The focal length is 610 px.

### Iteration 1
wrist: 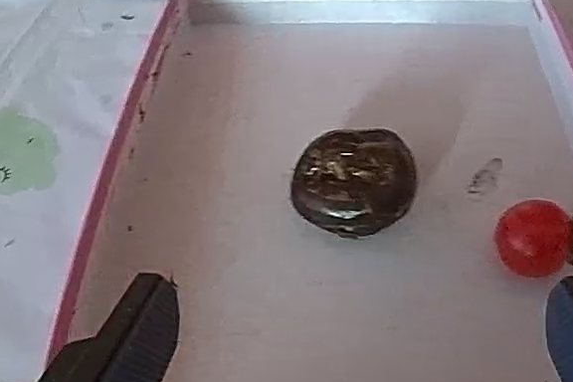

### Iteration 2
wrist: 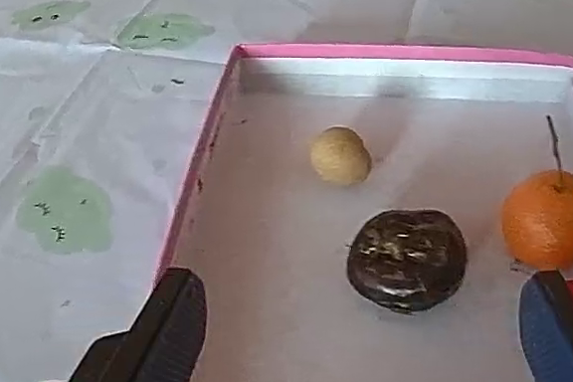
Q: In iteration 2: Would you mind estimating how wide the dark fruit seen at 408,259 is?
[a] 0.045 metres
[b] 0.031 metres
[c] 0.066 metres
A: a
